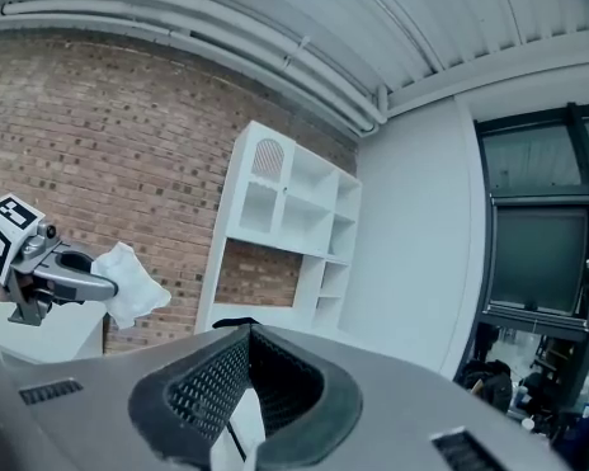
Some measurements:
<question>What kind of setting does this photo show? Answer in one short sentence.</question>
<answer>It is an indoor room with a brick wall, white shelving and pipes along the ceiling.</answer>
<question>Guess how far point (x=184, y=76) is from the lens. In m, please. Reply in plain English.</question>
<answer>I'd say 0.953 metres.</answer>
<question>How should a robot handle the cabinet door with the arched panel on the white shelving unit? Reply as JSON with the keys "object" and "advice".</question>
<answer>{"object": "white cabinet door with an arched panel", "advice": "Pull it gently by its small knob or edge, and avoid pressing on the patterned panel."}</answer>
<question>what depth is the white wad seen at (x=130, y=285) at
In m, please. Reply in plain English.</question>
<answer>Approximately 0.186 metres.</answer>
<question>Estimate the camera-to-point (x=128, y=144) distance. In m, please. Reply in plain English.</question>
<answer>0.796 metres, roughly.</answer>
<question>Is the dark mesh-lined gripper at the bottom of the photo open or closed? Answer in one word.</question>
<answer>Open</answer>
